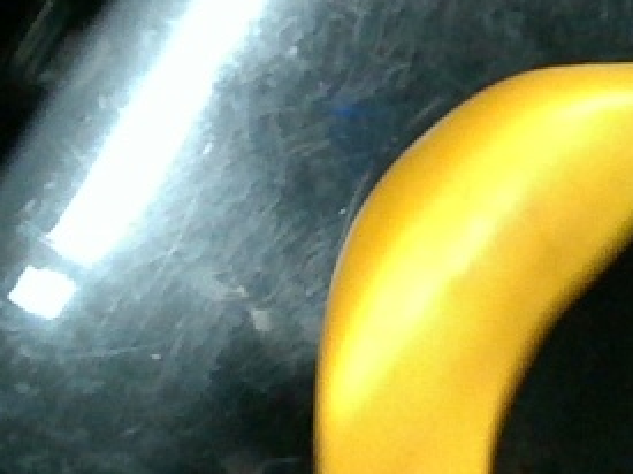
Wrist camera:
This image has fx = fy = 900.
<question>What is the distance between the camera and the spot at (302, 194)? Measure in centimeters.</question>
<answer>18.9</answer>
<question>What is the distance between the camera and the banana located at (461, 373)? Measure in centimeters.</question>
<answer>13.6</answer>
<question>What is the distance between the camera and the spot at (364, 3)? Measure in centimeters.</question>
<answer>18.2</answer>
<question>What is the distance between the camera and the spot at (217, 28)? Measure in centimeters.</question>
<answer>18.4</answer>
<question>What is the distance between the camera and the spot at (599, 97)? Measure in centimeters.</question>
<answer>13.9</answer>
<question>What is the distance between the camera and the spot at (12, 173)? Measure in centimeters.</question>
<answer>19.2</answer>
